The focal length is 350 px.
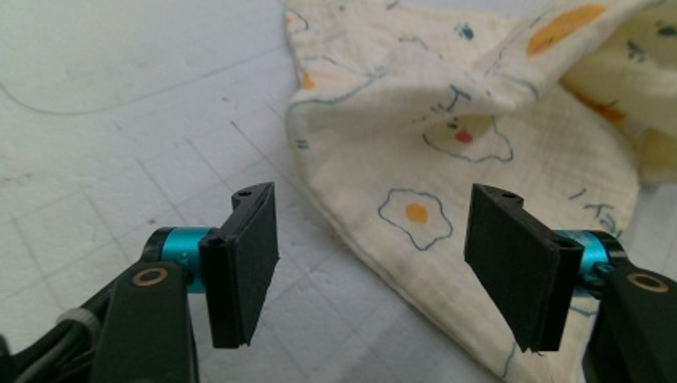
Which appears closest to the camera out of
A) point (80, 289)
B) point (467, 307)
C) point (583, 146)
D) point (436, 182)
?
point (80, 289)

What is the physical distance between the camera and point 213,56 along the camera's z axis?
0.567ft

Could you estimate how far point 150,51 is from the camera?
0.546 ft

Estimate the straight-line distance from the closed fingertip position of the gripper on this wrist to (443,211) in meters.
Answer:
0.04

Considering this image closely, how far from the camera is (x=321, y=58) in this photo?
187 millimetres

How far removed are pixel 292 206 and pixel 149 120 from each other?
71mm

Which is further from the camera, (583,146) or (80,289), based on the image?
(583,146)

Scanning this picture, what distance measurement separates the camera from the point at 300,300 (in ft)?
0.37

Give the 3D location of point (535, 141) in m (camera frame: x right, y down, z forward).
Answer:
(0.101, -0.026, 0.176)

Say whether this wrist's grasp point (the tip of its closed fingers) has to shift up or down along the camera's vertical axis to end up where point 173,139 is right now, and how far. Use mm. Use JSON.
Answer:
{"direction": "up", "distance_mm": 28}

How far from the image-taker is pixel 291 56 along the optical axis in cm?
18.5

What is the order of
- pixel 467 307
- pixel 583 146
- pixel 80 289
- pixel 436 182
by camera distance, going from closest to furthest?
pixel 80 289 → pixel 467 307 → pixel 436 182 → pixel 583 146

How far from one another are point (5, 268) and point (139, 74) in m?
0.09

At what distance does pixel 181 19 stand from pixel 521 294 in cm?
20.2

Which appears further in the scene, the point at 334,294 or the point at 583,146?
the point at 583,146

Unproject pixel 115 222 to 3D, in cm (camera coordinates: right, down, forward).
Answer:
(-7.4, 1.0, 11.5)

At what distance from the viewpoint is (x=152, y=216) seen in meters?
0.12

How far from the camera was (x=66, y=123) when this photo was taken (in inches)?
5.24

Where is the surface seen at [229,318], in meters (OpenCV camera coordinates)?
(-0.022, 0.025, 0.068)

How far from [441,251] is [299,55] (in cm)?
12.7

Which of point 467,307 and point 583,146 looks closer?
point 467,307

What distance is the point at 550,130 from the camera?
0.18m

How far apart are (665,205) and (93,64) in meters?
0.28

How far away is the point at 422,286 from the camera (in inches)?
4.81

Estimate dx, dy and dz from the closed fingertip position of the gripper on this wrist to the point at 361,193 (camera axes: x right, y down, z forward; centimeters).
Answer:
(-0.1, -0.7, 1.2)

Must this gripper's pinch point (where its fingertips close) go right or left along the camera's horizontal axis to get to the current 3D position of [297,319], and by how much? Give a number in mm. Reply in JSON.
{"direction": "left", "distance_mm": 22}

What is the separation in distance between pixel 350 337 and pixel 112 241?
0.08 meters
